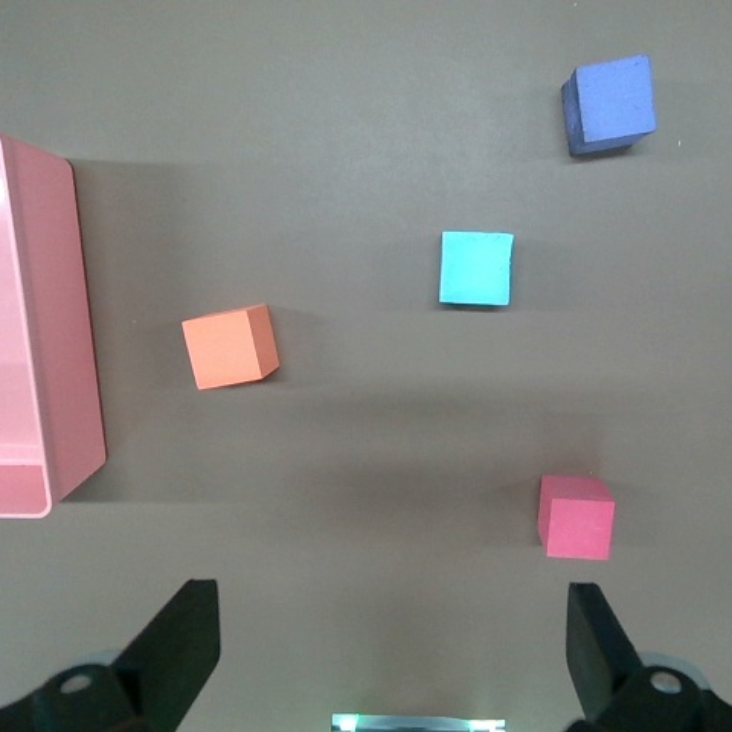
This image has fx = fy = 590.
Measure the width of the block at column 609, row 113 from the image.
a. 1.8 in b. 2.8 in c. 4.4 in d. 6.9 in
b

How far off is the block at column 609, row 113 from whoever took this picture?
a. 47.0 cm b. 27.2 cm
a

